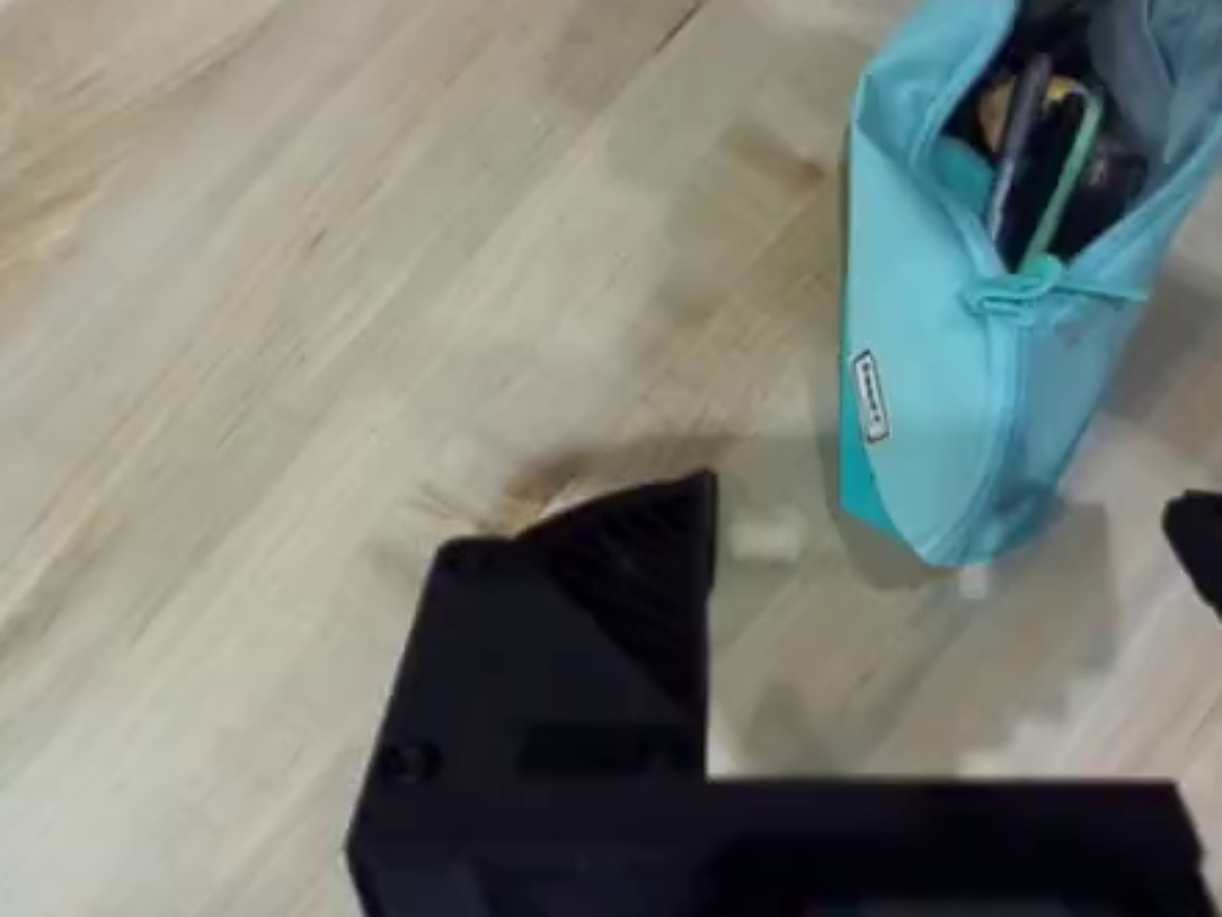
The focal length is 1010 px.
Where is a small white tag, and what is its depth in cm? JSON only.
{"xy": [877, 422], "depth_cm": 36.5}
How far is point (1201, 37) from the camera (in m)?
0.350
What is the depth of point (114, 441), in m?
0.414
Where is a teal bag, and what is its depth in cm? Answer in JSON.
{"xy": [982, 344], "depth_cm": 32.4}
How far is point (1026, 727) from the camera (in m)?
0.392
